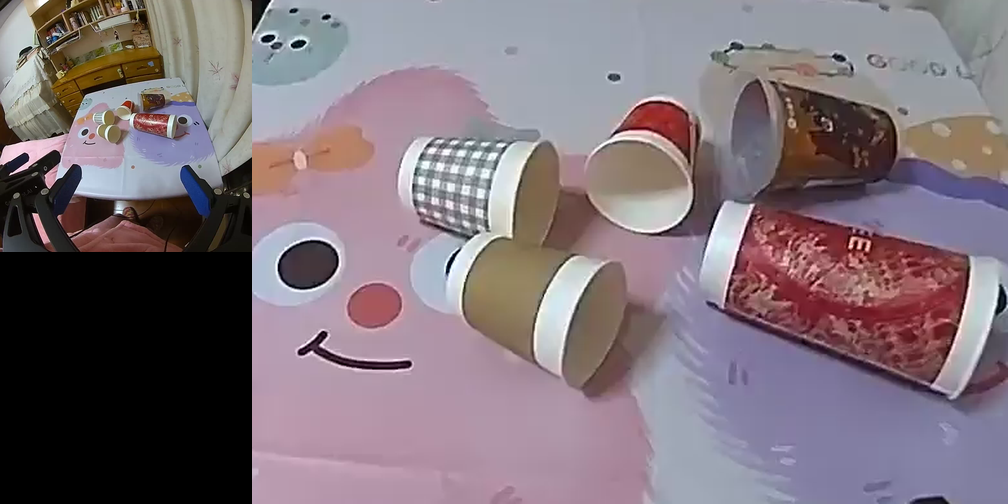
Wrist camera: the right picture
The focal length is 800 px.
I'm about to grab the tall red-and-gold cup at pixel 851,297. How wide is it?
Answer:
The tall red-and-gold cup at pixel 851,297: about 0.084 m.
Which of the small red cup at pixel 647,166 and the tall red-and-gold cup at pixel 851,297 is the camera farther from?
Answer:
I think the small red cup.
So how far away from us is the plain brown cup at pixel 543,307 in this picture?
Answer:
Maybe 0.494 m.
